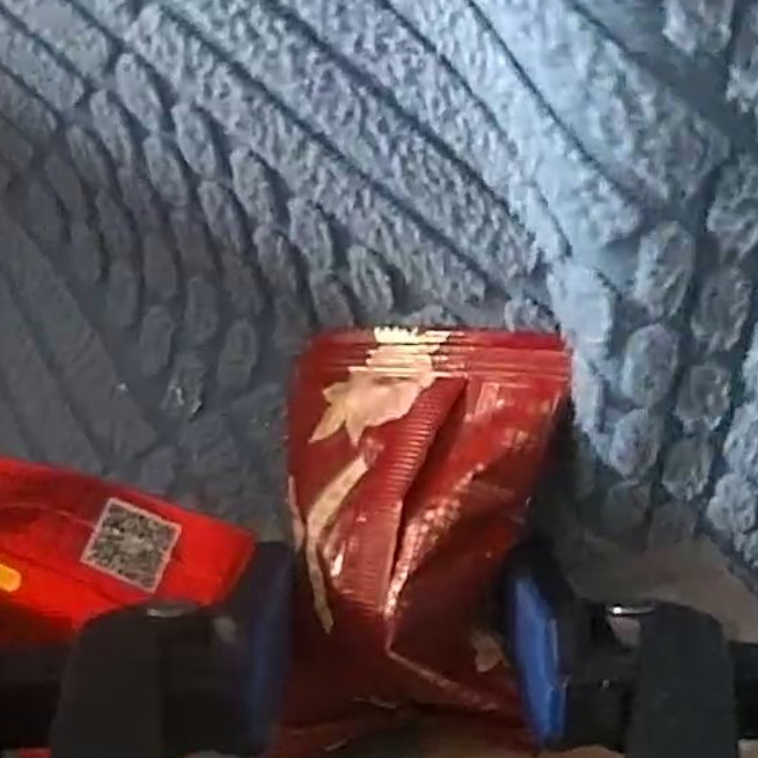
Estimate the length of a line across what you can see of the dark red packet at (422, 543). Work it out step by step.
Actual span ~ 5.5 cm
Opposite edges: (415, 716), (431, 329)
Span in the image = sqrt((431 - 415)**2 + (716 - 329)**2) = 387 px
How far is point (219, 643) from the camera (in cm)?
9.3
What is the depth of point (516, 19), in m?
0.114
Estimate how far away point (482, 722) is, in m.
0.126
